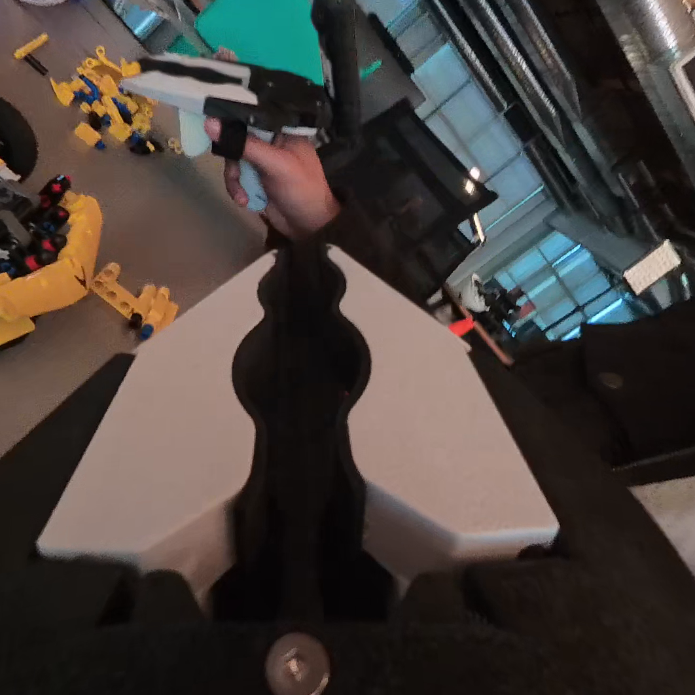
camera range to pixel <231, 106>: 37.8 centimetres
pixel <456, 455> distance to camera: 7.9 centimetres
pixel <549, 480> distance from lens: 7.6 centimetres
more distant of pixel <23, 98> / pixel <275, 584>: pixel <23, 98>
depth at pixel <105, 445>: 7.6 centimetres
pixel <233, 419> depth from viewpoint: 8.2 centimetres
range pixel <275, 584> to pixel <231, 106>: 32.8 centimetres
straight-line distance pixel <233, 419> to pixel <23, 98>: 33.3 centimetres
